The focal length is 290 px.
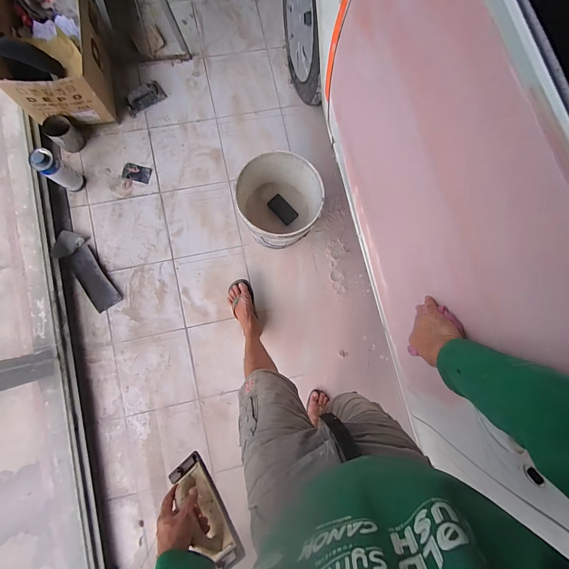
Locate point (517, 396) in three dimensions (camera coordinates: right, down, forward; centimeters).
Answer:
(26.7, 12.8, 33.5)

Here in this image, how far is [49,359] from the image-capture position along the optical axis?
115.8cm

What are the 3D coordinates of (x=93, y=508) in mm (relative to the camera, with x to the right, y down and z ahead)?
(-777, 913, 1195)

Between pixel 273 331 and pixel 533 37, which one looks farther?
pixel 273 331

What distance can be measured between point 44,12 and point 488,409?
77.77 inches

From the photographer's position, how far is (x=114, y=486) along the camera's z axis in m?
1.234

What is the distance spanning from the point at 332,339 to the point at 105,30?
1603mm

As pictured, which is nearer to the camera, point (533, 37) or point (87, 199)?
point (533, 37)

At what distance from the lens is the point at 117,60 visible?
50.51 inches

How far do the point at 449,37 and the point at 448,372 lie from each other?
549 mm

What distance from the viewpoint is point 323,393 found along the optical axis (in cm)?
128.2

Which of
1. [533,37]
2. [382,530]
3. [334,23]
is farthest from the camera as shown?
[334,23]

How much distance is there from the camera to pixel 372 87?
704 millimetres

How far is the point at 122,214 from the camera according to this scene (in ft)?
4.271

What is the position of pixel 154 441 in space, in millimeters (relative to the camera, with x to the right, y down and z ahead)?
(-561, 675, 1263)

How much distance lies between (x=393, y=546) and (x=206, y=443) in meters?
1.178

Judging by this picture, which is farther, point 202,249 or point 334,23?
point 202,249

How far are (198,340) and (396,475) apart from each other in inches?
42.46

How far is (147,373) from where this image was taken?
127.4 cm

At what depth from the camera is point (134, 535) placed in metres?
1.230

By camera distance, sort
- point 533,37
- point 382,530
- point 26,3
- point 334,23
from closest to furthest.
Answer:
1. point 382,530
2. point 533,37
3. point 334,23
4. point 26,3

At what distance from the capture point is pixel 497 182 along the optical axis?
463 mm

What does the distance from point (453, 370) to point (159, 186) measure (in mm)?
1316
